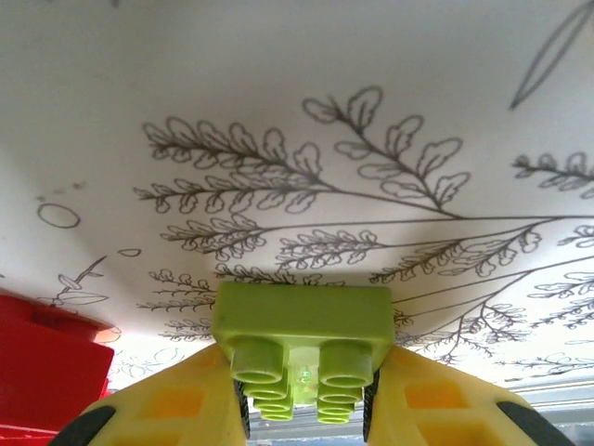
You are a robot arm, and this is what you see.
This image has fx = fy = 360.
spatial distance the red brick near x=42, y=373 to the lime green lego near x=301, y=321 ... 5.6 cm
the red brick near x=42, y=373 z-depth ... 7.4 cm
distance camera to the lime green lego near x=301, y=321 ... 6.4 cm
